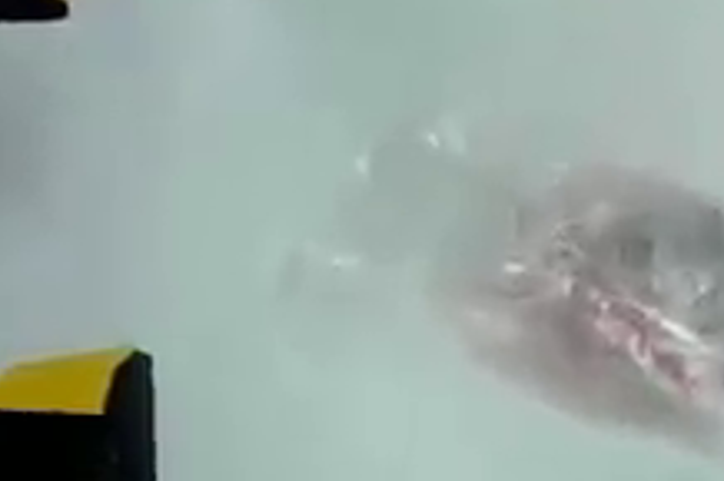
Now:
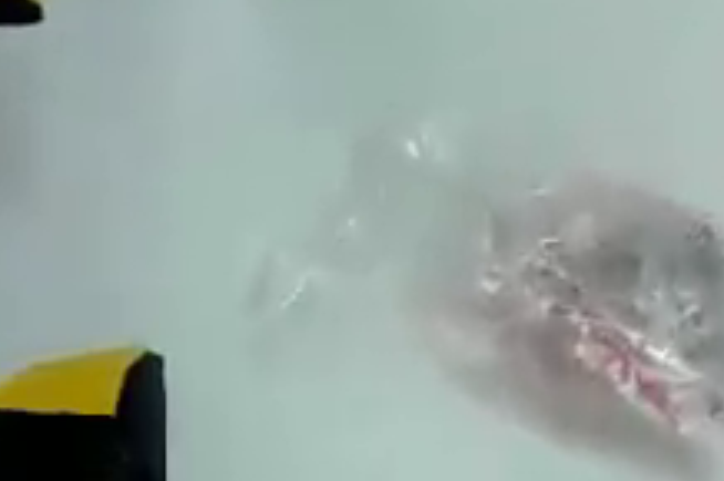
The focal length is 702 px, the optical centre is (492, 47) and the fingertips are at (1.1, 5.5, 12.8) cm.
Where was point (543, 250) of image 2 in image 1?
[561, 233]
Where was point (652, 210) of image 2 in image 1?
[662, 196]
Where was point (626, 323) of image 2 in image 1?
[643, 301]
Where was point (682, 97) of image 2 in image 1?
[690, 89]
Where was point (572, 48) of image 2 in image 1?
[582, 44]
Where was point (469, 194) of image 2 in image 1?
[493, 184]
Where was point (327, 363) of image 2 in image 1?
[354, 346]
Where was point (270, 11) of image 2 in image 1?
[284, 12]
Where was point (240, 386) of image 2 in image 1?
[266, 372]
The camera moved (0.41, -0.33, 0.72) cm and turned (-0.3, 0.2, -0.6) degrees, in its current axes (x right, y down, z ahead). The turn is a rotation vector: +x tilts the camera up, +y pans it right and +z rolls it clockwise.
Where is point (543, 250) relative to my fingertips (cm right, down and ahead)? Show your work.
Match in image 1: (561, 233)
Lens distortion: too large to triangulate
Depth ≈ 20.4 cm
Right of the camera ≈ 1.5 cm
Down from the camera ≈ 6.1 cm
From the fingertips = (right, down, depth) - fingertips = (1.5, 6.1, 20.4) - (1.1, 5.5, 12.8) = (0.4, 0.6, 7.6) cm
Is that point where the fingertips would close? no
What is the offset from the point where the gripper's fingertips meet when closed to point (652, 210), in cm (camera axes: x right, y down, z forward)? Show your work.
Match in image 1: (662, 196)
Lens distortion: too large to triangulate
Depth ≈ 22.4 cm
Right of the camera ≈ 5.3 cm
Down from the camera ≈ 5.4 cm
From the fingertips = (right, down, depth) - fingertips = (5.3, 5.4, 22.4) - (1.1, 5.5, 12.8) = (4.2, -0.1, 9.6) cm
Is that point where the fingertips would close? no
